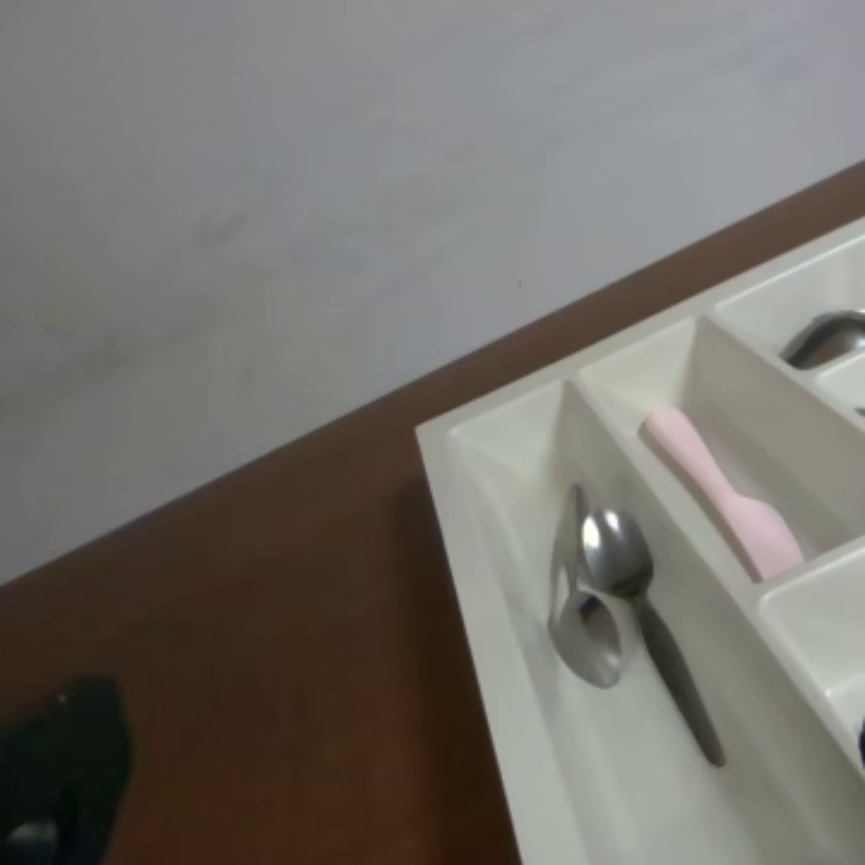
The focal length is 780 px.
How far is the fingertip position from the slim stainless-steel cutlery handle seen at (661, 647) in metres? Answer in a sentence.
The Euclidean distance from the gripper fingertips to the slim stainless-steel cutlery handle seen at (661, 647) is 0.231 m.
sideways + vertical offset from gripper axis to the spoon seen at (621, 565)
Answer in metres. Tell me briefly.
Move 0.053 m to the right and 0.131 m down.
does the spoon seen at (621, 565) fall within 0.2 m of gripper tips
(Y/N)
N
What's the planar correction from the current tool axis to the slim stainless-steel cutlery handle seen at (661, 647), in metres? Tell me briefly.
Shift 0.064 m to the right and 0.141 m down.
